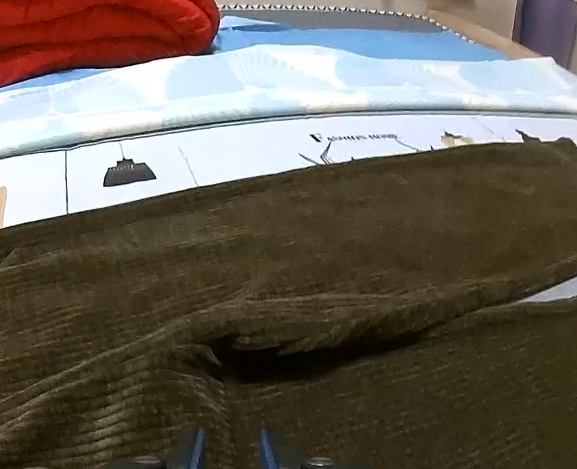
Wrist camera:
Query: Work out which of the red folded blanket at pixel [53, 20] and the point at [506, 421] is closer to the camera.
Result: Pretty sure it's the point at [506, 421].
